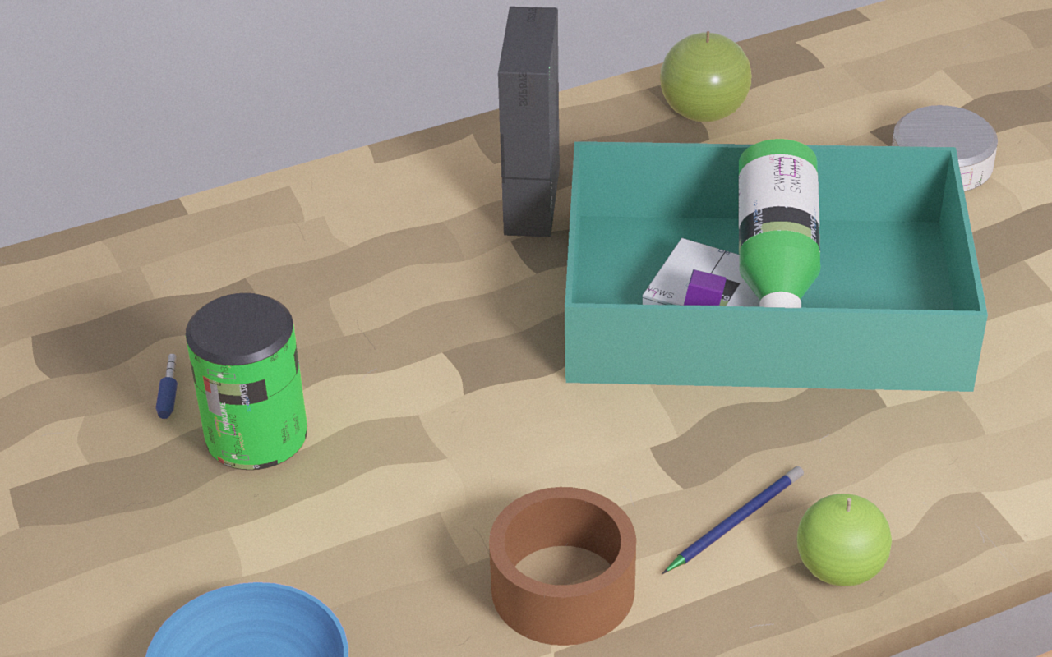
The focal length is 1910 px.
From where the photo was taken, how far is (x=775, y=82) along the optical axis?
170.7 centimetres

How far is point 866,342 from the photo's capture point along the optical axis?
1380 mm

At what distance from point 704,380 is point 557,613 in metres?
0.267

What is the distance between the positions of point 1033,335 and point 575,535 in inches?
16.05

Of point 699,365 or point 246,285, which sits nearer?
point 699,365

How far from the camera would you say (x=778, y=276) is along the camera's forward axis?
1397 millimetres

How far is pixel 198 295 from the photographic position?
4.941ft

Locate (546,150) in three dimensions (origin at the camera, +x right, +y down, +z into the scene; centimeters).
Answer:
(1.6, -13.9, 149.2)

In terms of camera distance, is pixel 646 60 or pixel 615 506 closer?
pixel 615 506

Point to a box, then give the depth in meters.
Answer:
(529,120), 1.474 meters

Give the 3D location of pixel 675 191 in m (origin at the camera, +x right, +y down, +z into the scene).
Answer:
(0.121, -0.110, 1.543)

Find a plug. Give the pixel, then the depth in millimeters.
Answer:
(167, 390), 1406 millimeters

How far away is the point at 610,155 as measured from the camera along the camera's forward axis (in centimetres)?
152.3

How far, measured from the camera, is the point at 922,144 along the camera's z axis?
5.166 ft

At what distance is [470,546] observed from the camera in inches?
51.33

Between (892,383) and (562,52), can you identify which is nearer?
(892,383)

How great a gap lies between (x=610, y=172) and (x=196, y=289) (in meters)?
0.342

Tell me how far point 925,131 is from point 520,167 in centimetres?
34.8

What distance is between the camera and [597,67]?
2.847 meters
